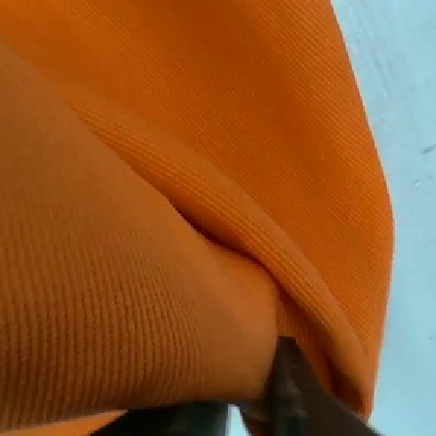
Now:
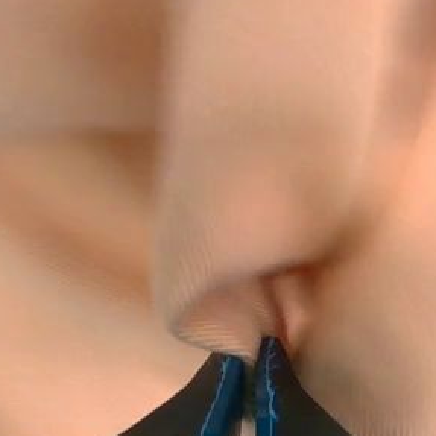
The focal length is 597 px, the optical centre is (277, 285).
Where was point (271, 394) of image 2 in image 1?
on the gripper
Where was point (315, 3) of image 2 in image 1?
out of view
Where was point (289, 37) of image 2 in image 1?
out of view
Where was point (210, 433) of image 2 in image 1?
on the gripper
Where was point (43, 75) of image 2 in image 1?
out of view
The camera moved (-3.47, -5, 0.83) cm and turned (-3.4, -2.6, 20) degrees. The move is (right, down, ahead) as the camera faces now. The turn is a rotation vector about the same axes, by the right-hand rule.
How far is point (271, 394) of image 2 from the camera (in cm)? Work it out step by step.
Match in image 1: it moves with the camera, so can't triangulate
Depth: about 10.3 cm
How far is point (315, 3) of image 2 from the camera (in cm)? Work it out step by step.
Match in image 1: out of view, so can't triangulate
Depth: about 15.6 cm
